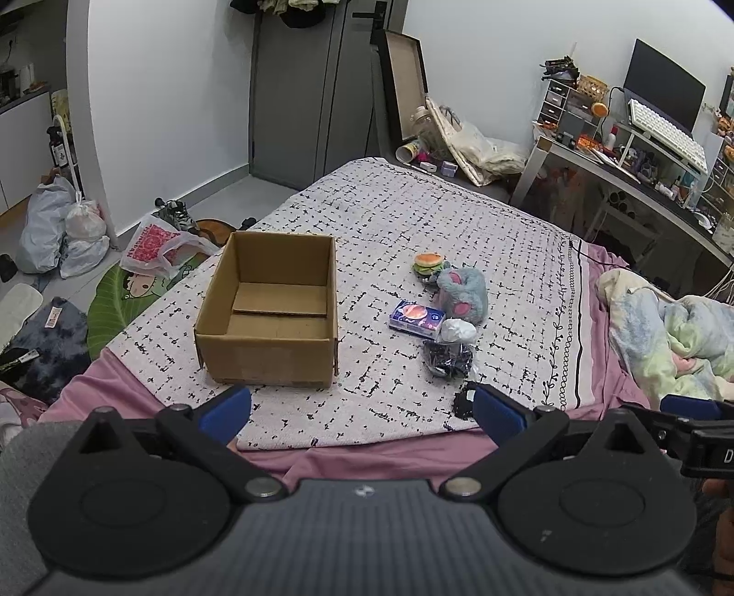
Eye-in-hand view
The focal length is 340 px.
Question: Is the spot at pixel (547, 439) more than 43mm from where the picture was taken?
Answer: yes

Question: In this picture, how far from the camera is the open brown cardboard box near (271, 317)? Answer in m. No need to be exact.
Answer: 0.47m

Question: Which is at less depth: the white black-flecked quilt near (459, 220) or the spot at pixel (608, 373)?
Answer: the spot at pixel (608, 373)

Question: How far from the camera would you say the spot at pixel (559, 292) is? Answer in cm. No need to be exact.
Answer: 58cm

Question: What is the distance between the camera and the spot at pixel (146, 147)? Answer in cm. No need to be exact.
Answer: 108cm

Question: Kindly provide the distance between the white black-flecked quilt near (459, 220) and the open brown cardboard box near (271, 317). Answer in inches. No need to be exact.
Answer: 19in

